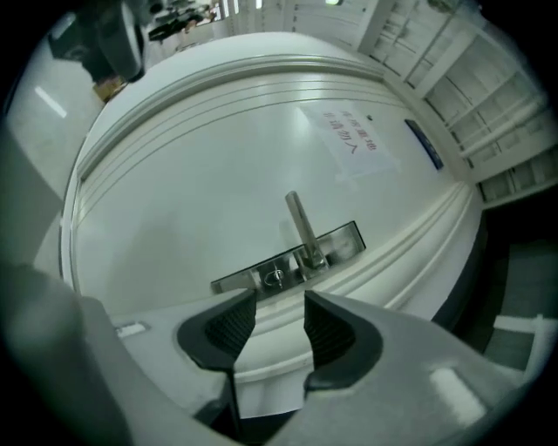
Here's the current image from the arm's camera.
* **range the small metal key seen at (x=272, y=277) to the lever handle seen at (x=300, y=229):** 10.8 cm
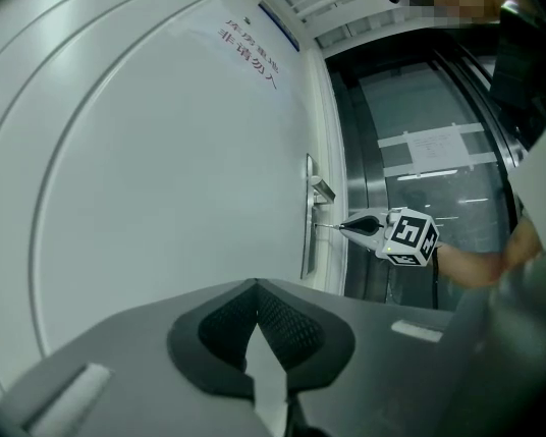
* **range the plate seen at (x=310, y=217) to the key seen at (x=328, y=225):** 7.6 cm
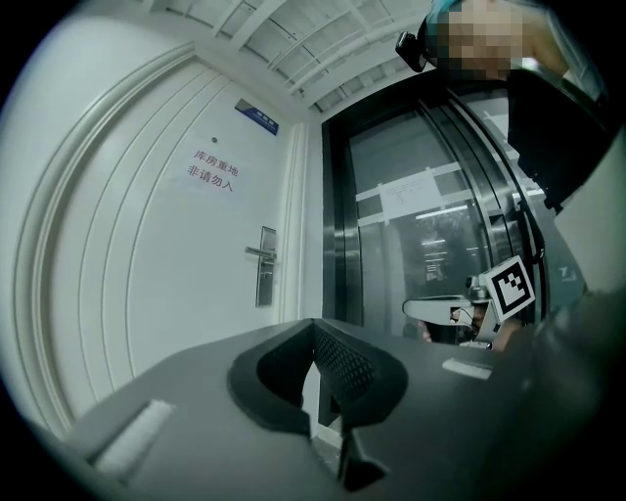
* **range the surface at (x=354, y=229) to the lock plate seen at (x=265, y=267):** 59.0 cm
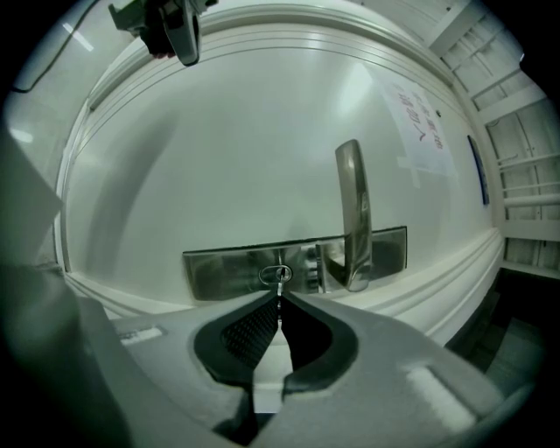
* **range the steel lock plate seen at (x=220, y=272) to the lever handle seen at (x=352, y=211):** 16.6 cm
